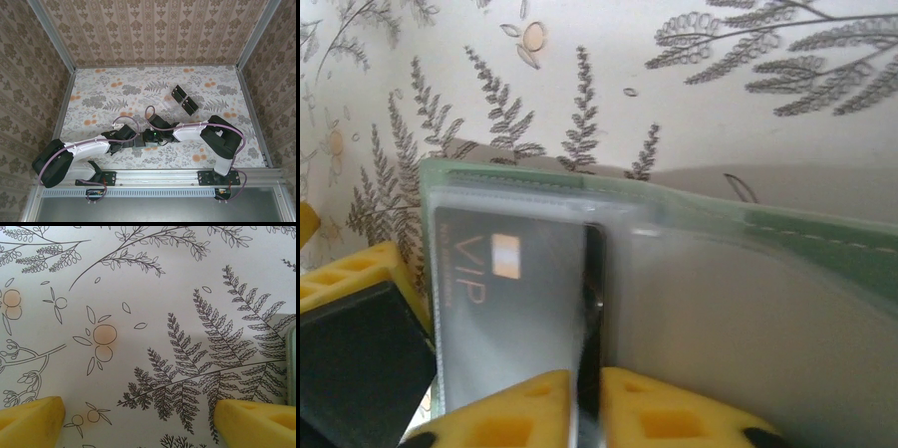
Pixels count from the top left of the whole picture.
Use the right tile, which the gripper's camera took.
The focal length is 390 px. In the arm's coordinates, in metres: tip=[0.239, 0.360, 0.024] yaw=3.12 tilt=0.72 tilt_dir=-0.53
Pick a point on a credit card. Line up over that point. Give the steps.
Credit card: at (589, 299)
Where the gripper would land: (595, 381)
Gap right in the image: about 0.000 m
Gap up in the image: about 0.021 m
Image right, in the arm's axes = (cos(yaw), sin(yaw)) = (cos(3.12), sin(3.12)) = (-1.000, 0.022)
Image up, in the arm's axes = (-sin(yaw), cos(yaw)) = (-0.022, -1.000)
Move = gap right * image right + gap up * image up = 0.000 * (-1.000, 0.022) + 0.021 * (-0.022, -1.000) = (0.000, -0.021) m
Goal = tip + move = (0.239, 0.360) + (0.000, -0.021) = (0.239, 0.339) m
Length of the move = sqrt(0.000^2 + (-0.021)^2) = 0.021 m
Lined up to begin with (within 0.02 m)? 0.021 >= 0.02, so no
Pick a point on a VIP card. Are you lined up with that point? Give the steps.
VIP card: at (483, 299)
Where the gripper would land: (595, 381)
Gap right in the image: about -0.036 m
Gap up in the image: about 0.016 m
Image right, in the arm's axes = (cos(yaw), sin(yaw)) = (cos(3.12), sin(3.12)) = (-1.000, 0.022)
Image up, in the arm's axes = (-sin(yaw), cos(yaw)) = (-0.022, -1.000)
Move = gap right * image right + gap up * image up = -0.036 * (-1.000, 0.022) + 0.016 * (-0.022, -1.000) = (0.036, -0.017) m
Goal = tip + move = (0.239, 0.360) + (0.036, -0.017) = (0.275, 0.343) m
Length of the move = sqrt(0.036^2 + (-0.017)^2) = 0.040 m
Lined up (within 0.02 m)? 0.040 >= 0.02, so no
